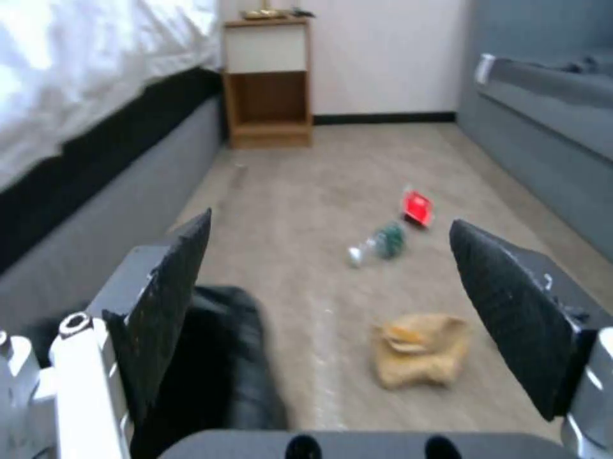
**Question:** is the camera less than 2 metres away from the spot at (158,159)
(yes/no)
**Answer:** yes

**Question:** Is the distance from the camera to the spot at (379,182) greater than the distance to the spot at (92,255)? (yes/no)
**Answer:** yes

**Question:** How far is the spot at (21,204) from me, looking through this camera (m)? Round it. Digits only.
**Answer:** 0.53

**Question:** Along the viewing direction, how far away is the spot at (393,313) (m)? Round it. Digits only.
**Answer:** 0.70

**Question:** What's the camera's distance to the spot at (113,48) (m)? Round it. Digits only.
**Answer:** 0.68

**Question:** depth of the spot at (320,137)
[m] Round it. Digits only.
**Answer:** 1.66

